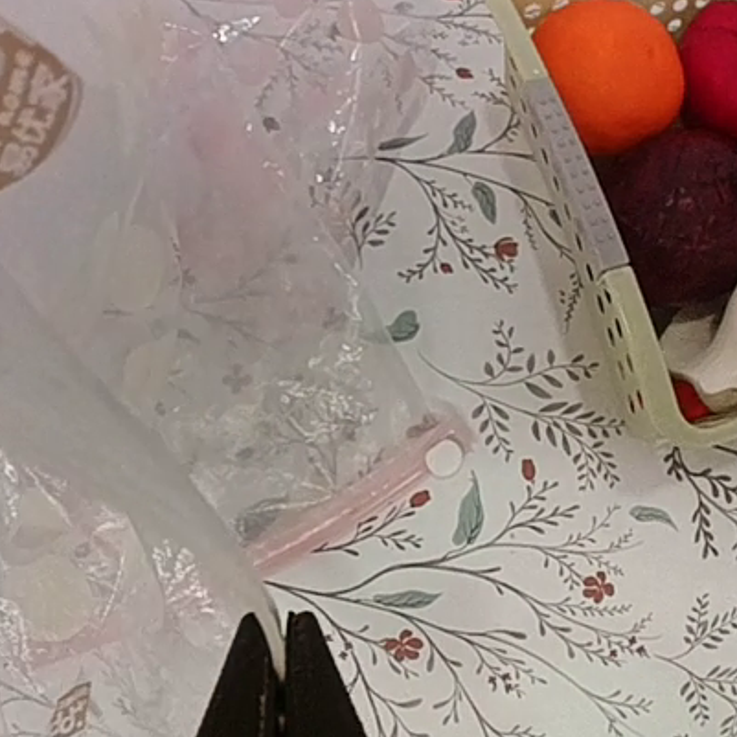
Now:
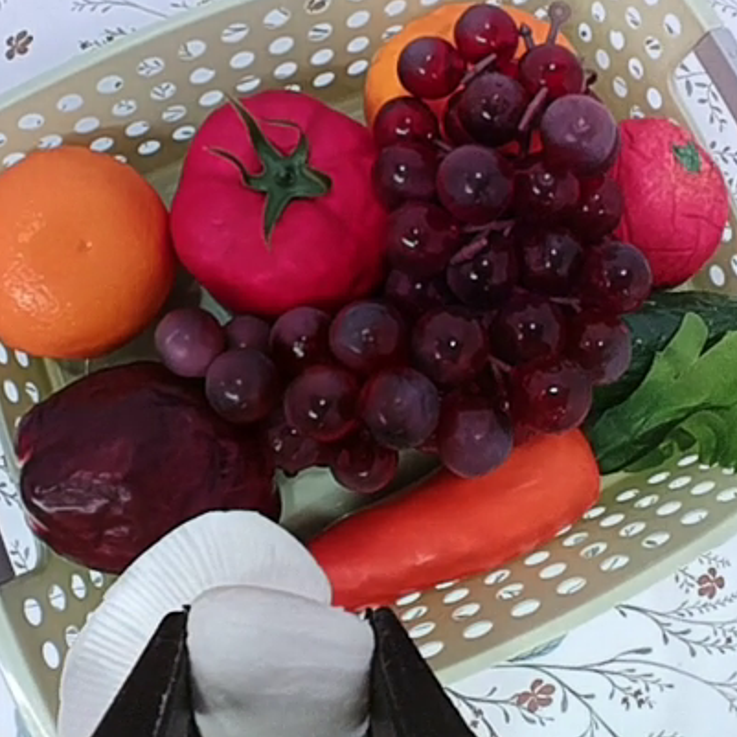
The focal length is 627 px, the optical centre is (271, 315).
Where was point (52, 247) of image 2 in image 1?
[629, 48]
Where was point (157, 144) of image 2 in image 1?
hidden
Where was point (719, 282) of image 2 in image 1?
out of view
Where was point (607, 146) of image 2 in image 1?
out of view
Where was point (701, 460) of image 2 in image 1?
out of view
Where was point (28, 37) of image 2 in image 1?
out of view
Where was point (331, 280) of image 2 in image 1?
out of view
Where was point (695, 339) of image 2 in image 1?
out of view
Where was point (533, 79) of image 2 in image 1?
out of view
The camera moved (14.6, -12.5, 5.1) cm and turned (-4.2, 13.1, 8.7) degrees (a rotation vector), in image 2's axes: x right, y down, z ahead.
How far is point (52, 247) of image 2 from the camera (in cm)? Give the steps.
Match in image 1: (629, 48)
Lens distortion: too large to triangulate
Depth by eye: about 18.3 cm
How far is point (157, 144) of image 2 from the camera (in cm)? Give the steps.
Match in image 1: hidden, so can't triangulate
Depth by eye: about 22.8 cm
